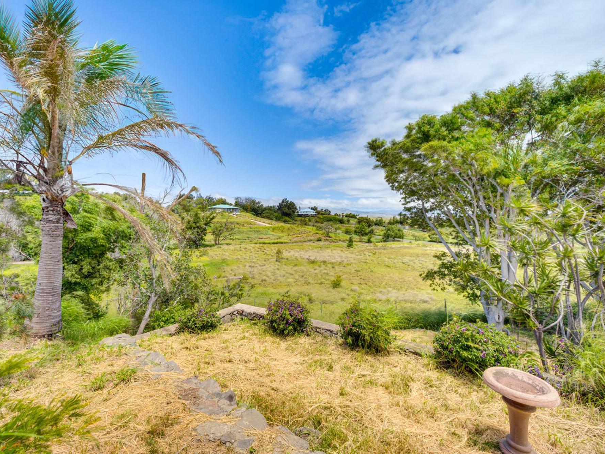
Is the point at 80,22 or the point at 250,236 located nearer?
the point at 80,22

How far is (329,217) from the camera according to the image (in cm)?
5218

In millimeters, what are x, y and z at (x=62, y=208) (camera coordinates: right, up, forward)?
(-4528, 350, 4181)

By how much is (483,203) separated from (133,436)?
10.5 m

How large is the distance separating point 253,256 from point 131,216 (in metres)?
18.1

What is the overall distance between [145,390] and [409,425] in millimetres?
3189

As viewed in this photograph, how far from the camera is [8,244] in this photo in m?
5.93

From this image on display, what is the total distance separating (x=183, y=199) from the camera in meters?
7.06

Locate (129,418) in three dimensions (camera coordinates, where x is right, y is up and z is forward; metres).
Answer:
(-1.79, -1.97, 2.33)

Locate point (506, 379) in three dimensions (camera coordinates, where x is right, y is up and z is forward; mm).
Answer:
(2162, -1632, 2686)

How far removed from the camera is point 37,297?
4.00 m

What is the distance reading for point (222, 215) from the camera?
3296 cm

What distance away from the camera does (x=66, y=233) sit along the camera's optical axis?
24.2ft

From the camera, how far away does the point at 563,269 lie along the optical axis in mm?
4144

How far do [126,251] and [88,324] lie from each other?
11.8 feet

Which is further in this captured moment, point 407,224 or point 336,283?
point 336,283

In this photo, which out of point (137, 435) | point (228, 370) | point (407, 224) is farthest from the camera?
point (407, 224)

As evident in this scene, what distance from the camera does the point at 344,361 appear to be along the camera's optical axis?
168 inches

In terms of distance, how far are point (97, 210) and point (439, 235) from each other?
44.6ft

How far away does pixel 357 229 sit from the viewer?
131 ft

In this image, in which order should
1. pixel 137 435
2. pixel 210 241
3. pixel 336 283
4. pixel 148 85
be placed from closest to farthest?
pixel 137 435 < pixel 148 85 < pixel 336 283 < pixel 210 241

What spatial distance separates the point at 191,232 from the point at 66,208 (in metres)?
3.94

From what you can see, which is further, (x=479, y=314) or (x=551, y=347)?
(x=479, y=314)
